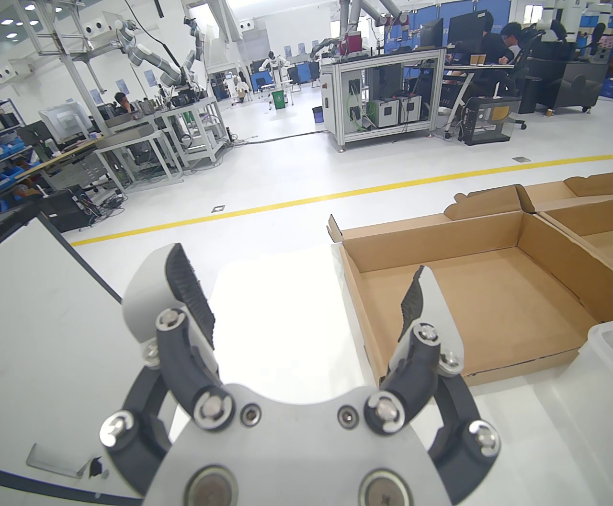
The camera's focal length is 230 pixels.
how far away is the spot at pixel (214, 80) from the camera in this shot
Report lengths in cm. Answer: About 574.1 cm.
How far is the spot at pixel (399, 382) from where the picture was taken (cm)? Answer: About 6.5 cm.
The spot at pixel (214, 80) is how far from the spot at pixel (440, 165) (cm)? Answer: About 624.0 cm.
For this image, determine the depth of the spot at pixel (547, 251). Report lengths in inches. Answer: About 12.9 in.
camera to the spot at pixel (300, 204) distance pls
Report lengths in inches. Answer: About 81.8 in.
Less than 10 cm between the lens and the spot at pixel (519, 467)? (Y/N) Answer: N.
